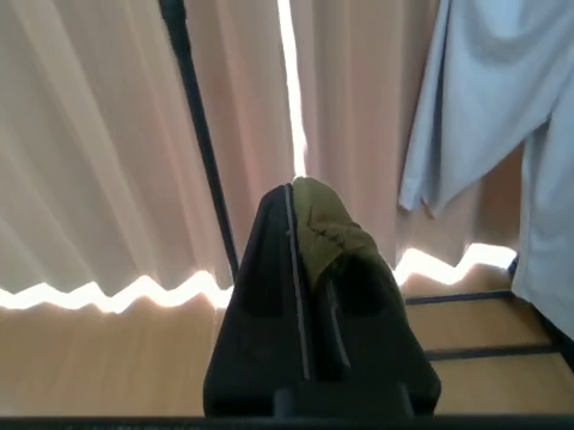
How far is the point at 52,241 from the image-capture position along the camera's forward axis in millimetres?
988

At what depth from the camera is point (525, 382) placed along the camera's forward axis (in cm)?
87.5

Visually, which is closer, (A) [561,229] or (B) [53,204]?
(A) [561,229]

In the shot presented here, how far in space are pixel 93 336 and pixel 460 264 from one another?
103.8 cm

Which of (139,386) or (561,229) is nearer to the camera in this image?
(561,229)

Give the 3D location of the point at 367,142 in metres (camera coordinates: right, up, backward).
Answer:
(0.164, 0.148, -0.807)

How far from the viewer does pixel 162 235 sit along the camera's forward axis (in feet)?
3.281

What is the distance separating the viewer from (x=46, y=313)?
1170mm

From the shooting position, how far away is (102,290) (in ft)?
3.709

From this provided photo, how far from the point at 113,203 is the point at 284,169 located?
412mm

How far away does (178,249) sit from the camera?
1.058 m

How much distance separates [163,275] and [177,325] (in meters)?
0.158

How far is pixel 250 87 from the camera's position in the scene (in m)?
0.730

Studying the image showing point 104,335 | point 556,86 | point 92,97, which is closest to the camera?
point 556,86

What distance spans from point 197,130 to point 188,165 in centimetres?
25.4

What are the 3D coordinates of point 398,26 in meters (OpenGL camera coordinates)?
(0.186, 0.315, -0.658)

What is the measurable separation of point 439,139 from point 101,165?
69.3 centimetres

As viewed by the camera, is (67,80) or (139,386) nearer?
(67,80)

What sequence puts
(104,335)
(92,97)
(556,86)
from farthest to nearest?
1. (104,335)
2. (92,97)
3. (556,86)

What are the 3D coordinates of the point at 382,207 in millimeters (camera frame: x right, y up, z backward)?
(218, 18, -915)

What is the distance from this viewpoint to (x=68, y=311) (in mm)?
1170

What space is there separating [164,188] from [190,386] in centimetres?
50.6

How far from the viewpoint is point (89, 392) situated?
0.995 meters
